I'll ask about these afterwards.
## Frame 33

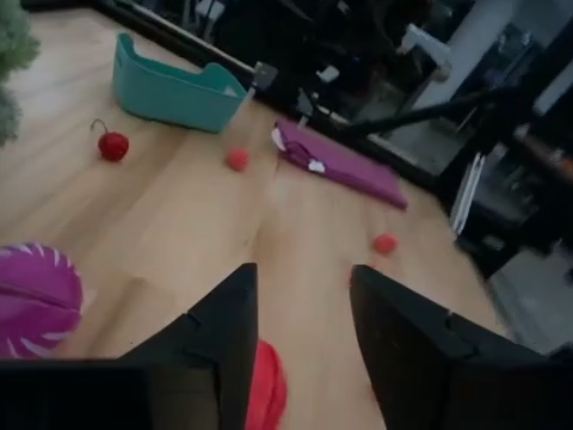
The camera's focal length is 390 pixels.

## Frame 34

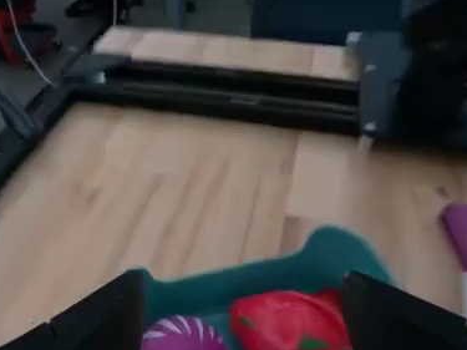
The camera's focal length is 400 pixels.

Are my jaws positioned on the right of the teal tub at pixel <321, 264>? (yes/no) no
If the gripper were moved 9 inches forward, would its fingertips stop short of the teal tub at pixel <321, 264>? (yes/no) no
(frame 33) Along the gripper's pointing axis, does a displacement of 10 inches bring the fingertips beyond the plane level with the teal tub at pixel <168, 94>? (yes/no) no
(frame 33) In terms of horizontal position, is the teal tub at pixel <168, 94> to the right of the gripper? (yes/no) no
